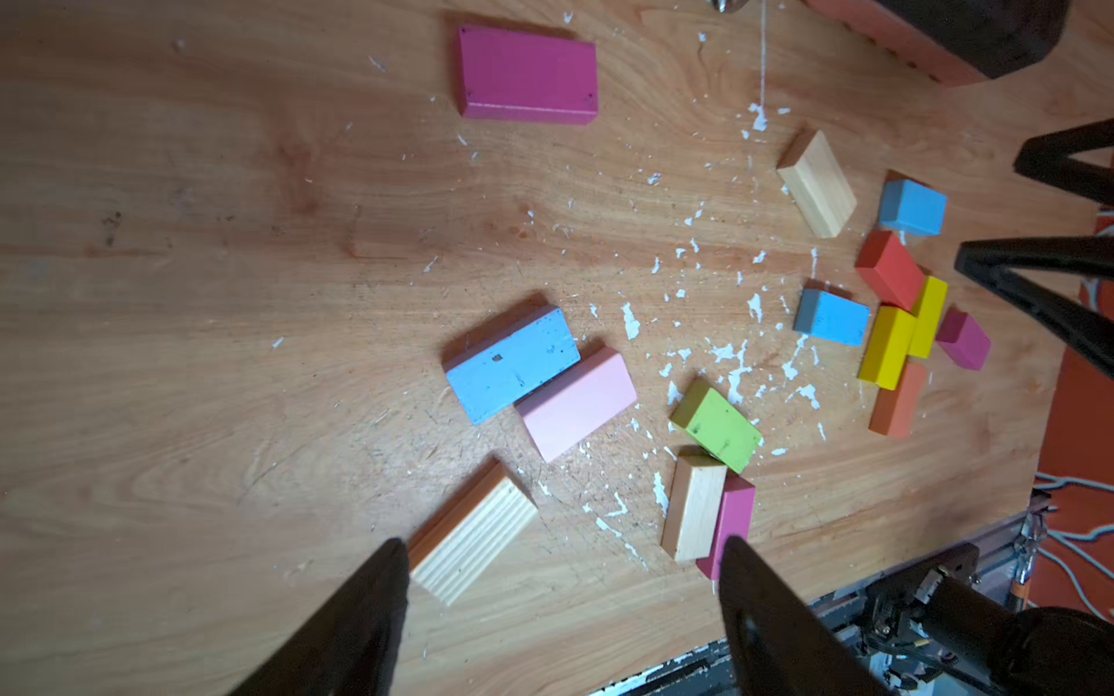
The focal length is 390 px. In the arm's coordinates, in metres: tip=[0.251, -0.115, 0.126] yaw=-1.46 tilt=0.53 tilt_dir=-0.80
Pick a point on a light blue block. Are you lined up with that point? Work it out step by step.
Light blue block: pixel (508, 366)
Where the gripper would land: (478, 424)
Offset right in the image ≈ 0.015 m
Offset up in the image ≈ 0.025 m
Image right, in the arm's axes = (cos(yaw), sin(yaw)) = (cos(-1.46), sin(-1.46)) = (0.111, -0.994)
Image up, in the arm's axes = (-sin(yaw), cos(yaw)) = (0.994, 0.111)
Move = offset right × image right + offset up × image up = 0.015 × (0.111, -0.994) + 0.025 × (0.994, 0.111) = (0.027, -0.012) m
Goal = tip + move = (0.251, -0.115) + (0.027, -0.012) = (0.278, -0.127) m
Distance to move = √(0.027² + (-0.012)²) = 0.030 m
Lined up (within 0.02 m)? 0.030 ≥ 0.02, so no
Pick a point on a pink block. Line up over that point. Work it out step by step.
Pink block: pixel (589, 392)
Where the gripper would land: (478, 424)
Offset right in the image ≈ 0.057 m
Offset up in the image ≈ 0.008 m
Image right, in the arm's axes = (cos(yaw), sin(yaw)) = (cos(-1.46), sin(-1.46)) = (0.111, -0.994)
Image up, in the arm's axes = (-sin(yaw), cos(yaw)) = (0.994, 0.111)
Move = offset right × image right + offset up × image up = 0.057 × (0.111, -0.994) + 0.008 × (0.994, 0.111) = (0.014, -0.056) m
Goal = tip + move = (0.251, -0.115) + (0.014, -0.056) = (0.265, -0.171) m
Distance to move = √(0.014² + (-0.056)²) = 0.058 m
Lined up already (within 0.02 m)? 0.058 ≥ 0.02, so no
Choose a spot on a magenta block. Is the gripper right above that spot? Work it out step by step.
Magenta block: pixel (528, 76)
Where the gripper would land: (478, 424)
Offset right in the image ≈ 0.025 m
Offset up in the image ≈ 0.140 m
Image right, in the arm's axes = (cos(yaw), sin(yaw)) = (cos(-1.46), sin(-1.46)) = (0.111, -0.994)
Image up, in the arm's axes = (-sin(yaw), cos(yaw)) = (0.994, 0.111)
Move = offset right × image right + offset up × image up = 0.025 × (0.111, -0.994) + 0.140 × (0.994, 0.111) = (0.142, -0.009) m
Goal = tip + move = (0.251, -0.115) + (0.142, -0.009) = (0.393, -0.124) m
Distance to move = √(0.142² + (-0.009)²) = 0.142 m
Lined up (within 0.02 m)? 0.142 ≥ 0.02, so no
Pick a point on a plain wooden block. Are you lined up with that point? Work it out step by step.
Plain wooden block: pixel (810, 170)
Where the gripper would land: (478, 424)
Offset right in the image ≈ 0.205 m
Offset up in the image ≈ 0.121 m
Image right, in the arm's axes = (cos(yaw), sin(yaw)) = (cos(-1.46), sin(-1.46)) = (0.111, -0.994)
Image up, in the arm's axes = (-sin(yaw), cos(yaw)) = (0.994, 0.111)
Move = offset right × image right + offset up × image up = 0.205 × (0.111, -0.994) + 0.121 × (0.994, 0.111) = (0.143, -0.190) m
Goal = tip + move = (0.251, -0.115) + (0.143, -0.190) = (0.394, -0.305) m
Distance to move = √(0.143² + (-0.190)²) = 0.238 m
Lined up (within 0.02 m)? 0.238 ≥ 0.02, so no
